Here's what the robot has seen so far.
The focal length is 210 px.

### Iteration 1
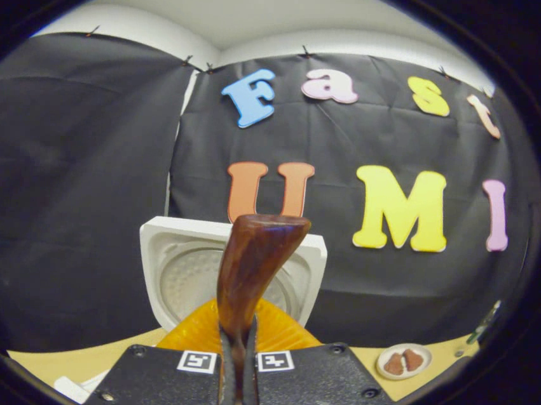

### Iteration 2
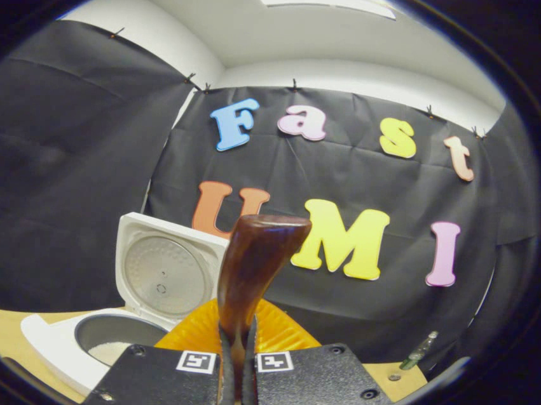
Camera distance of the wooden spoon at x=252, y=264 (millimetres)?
Roughly 75 millimeters
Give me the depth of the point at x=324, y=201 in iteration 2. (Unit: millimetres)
Roughly 815 millimeters
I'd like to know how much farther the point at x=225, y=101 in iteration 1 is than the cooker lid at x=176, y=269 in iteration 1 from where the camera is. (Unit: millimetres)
Roughly 633 millimeters
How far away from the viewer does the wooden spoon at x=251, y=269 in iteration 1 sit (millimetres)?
Roughly 78 millimeters
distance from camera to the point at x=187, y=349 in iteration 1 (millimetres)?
Roughly 65 millimeters
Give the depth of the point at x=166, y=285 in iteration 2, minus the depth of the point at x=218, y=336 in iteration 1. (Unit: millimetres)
240 millimeters
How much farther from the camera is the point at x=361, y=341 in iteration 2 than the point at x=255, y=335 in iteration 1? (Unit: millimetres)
479 millimeters
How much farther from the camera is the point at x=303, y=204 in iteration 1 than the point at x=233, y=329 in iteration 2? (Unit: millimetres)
610 millimeters
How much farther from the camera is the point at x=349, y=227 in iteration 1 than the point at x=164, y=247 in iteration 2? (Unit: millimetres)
315 millimeters
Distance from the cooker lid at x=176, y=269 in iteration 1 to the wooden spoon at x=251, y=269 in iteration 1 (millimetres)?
Roughly 184 millimeters
